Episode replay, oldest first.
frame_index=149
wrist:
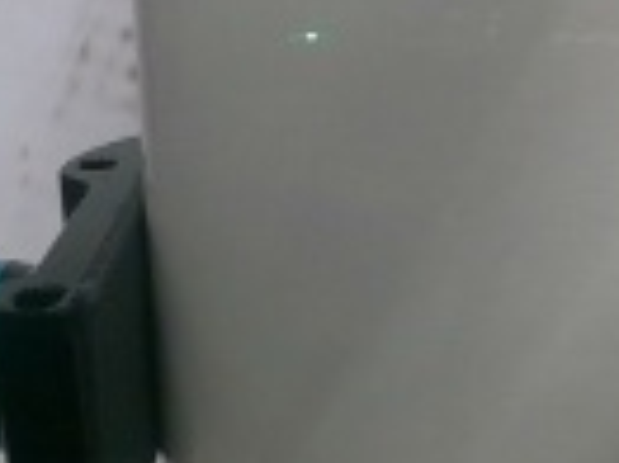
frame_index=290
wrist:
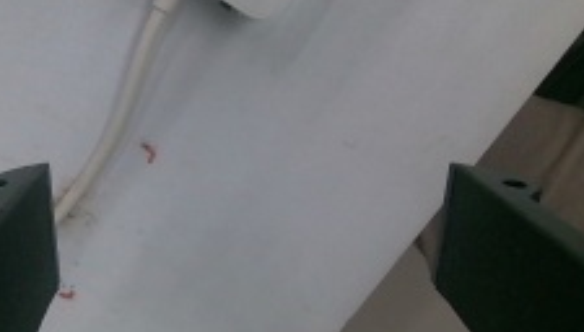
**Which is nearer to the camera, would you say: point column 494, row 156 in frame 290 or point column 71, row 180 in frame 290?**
Point column 71, row 180 in frame 290 is in front.

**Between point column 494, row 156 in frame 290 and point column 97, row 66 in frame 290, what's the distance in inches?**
Roughly 12.2 inches.

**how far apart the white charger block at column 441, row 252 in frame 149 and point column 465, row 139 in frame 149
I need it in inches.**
Around 0.4 inches.

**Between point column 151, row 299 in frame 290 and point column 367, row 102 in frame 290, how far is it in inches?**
They're about 6.2 inches apart.

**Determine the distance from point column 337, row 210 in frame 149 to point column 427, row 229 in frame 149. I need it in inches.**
0.3 inches or so.

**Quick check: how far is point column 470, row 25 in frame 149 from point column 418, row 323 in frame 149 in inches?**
About 1.0 inches apart.

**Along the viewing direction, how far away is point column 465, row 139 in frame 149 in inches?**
Roughly 3.2 inches.

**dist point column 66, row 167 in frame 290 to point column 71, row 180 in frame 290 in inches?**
Approximately 0.3 inches.

